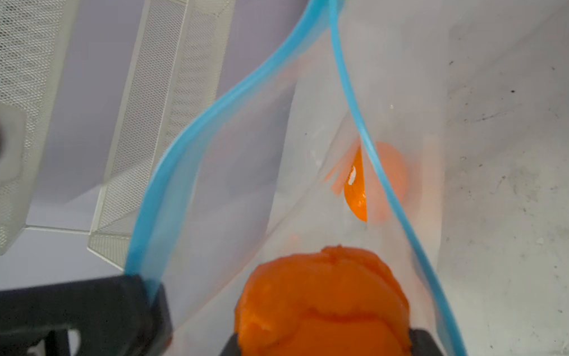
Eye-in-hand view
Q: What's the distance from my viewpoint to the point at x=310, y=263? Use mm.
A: I'd say 91 millimetres.
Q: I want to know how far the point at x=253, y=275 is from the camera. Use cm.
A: 9.7 centimetres or so.
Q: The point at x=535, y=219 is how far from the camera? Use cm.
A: Close to 20.9 centimetres.
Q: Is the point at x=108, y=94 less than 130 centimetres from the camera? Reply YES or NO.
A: YES.
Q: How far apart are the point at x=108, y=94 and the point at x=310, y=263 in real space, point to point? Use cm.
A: My estimate is 52.3 centimetres.
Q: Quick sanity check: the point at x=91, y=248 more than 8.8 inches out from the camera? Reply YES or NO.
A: YES.
